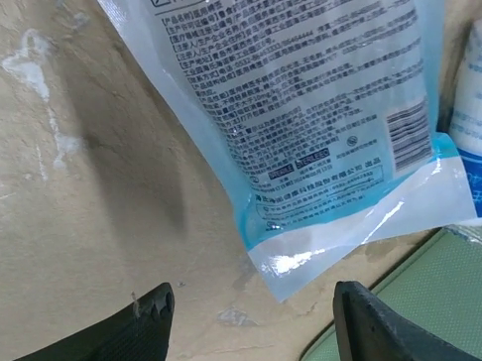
The straight-line distance between the gripper tips and the blue-printed plastic packet at (291, 60) is 8 cm.
